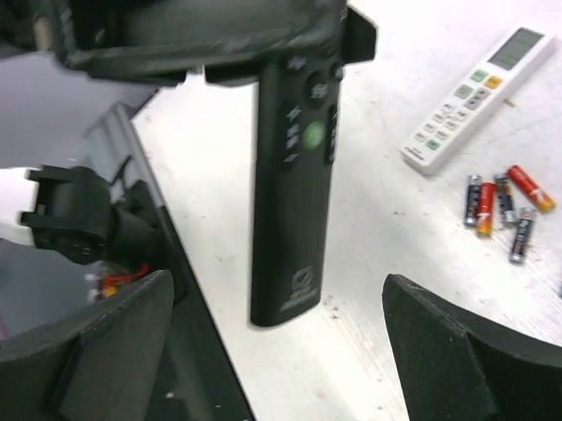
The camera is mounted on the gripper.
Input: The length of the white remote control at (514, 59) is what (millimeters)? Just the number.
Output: 147
